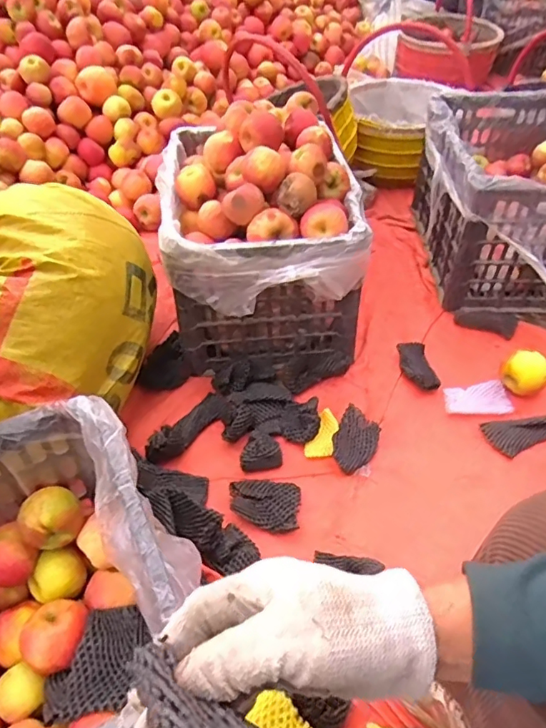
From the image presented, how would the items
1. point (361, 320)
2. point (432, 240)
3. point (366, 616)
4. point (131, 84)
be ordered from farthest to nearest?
1. point (131, 84)
2. point (432, 240)
3. point (361, 320)
4. point (366, 616)

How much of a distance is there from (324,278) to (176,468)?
15.89 inches

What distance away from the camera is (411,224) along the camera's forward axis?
1.426 meters

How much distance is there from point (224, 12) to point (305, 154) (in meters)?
1.421

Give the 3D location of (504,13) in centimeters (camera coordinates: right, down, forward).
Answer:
(91.0, -137.5, 206.6)

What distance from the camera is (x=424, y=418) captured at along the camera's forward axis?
0.965m

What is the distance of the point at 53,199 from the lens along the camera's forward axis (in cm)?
77.8

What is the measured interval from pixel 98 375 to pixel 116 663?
400mm

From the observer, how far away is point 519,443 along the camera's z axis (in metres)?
0.911

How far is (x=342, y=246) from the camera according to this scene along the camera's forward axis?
86.5cm

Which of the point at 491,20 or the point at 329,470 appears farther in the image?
the point at 491,20

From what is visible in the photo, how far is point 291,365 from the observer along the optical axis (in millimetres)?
996

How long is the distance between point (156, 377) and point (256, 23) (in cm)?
175.3

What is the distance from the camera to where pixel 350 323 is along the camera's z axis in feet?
3.303

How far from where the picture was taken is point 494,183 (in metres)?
0.962

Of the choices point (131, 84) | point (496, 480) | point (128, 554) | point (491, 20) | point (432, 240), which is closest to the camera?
point (128, 554)

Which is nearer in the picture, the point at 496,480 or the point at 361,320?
the point at 496,480

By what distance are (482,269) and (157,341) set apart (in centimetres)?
71.8

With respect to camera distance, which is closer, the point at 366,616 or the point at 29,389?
the point at 366,616

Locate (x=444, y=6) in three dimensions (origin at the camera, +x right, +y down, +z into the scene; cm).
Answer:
(72.0, -150.2, 221.6)

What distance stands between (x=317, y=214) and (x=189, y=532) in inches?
21.44

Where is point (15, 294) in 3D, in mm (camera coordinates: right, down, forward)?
(-336, -91, 688)

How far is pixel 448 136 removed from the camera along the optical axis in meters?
1.139
